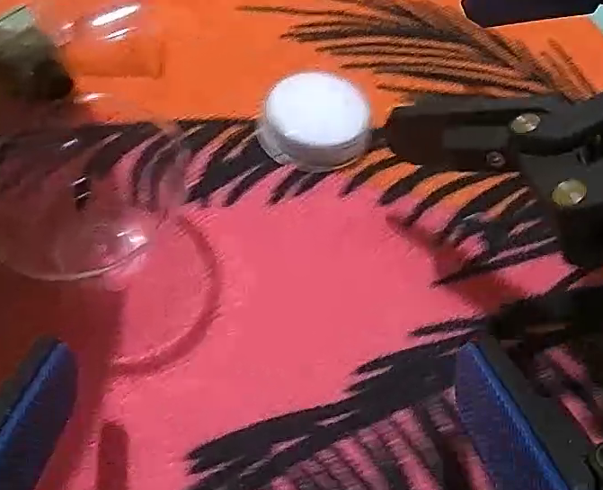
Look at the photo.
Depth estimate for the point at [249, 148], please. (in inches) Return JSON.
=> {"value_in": 7.5}
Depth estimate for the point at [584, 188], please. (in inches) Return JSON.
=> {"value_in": 4.0}
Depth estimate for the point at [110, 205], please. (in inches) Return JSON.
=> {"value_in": 6.7}
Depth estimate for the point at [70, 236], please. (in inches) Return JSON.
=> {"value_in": 6.4}
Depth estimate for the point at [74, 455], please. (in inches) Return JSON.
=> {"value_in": 5.1}
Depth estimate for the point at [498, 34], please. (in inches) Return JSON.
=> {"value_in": 9.9}
